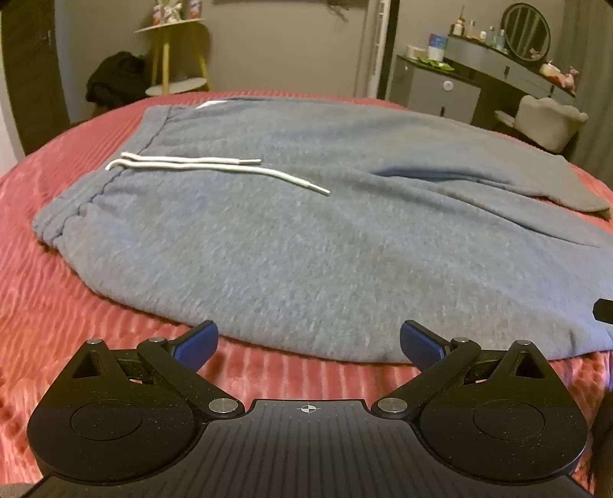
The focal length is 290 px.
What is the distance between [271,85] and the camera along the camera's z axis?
5.348ft

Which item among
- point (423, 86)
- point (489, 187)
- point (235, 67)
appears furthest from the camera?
point (235, 67)

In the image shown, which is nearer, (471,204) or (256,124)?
(471,204)

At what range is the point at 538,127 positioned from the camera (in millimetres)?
1038

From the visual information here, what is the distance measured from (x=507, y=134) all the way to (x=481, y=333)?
5.492 feet

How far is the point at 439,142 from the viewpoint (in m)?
0.402

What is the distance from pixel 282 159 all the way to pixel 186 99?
1.232 feet

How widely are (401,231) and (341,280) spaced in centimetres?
8.9

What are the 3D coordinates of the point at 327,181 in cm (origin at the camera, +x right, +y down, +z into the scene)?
(1.9, -8.0, 31.0)

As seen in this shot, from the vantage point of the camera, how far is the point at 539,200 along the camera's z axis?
35.6 cm

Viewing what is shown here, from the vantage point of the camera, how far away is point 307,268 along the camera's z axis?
227 mm

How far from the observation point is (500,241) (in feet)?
0.888

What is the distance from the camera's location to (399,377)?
17.4 centimetres

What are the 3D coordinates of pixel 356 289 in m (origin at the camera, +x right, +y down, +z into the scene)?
(0.035, 0.028, 0.219)

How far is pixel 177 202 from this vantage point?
0.266 metres

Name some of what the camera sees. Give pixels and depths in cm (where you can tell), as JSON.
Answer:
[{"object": "white drawstring", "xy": [215, 166], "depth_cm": 31.1}, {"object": "pink ribbed bedspread", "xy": [57, 306]}]

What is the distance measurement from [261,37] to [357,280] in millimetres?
1828
